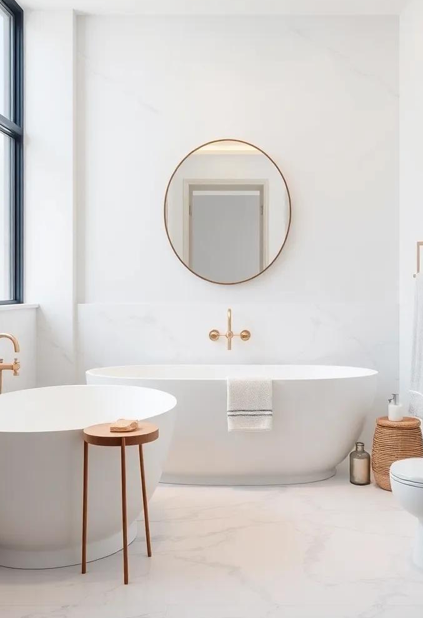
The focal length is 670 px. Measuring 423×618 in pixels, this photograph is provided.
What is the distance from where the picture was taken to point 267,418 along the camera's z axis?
3.45 m

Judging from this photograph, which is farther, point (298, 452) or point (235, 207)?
point (235, 207)

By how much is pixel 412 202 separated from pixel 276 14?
1481mm

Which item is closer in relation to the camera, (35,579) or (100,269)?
(35,579)

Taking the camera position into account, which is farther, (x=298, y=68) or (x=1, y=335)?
(x=298, y=68)

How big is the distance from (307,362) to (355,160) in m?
1.32

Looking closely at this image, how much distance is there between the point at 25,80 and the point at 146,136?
830 millimetres

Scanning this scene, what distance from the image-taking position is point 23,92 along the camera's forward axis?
13.7ft

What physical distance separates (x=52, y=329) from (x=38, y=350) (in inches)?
6.3

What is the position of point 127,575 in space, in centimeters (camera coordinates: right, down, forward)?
(-31, 96, 245)

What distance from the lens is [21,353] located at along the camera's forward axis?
3960 millimetres

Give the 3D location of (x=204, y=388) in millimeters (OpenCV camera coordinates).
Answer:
(-38, 414, 3473)

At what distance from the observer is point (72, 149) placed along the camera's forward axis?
13.8 feet

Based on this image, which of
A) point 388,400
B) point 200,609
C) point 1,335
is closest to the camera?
point 200,609

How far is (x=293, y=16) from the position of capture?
4.19 m

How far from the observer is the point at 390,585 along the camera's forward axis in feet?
7.97

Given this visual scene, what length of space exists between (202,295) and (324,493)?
1.46m

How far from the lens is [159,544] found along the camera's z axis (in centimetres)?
283

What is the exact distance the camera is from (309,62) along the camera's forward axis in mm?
4204

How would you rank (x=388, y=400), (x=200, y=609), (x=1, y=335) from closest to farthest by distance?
(x=200, y=609)
(x=1, y=335)
(x=388, y=400)

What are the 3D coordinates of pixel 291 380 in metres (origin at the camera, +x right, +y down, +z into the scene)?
(0.42, 0.37, 3.48)

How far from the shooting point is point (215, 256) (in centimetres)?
422

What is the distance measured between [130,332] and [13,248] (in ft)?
2.94
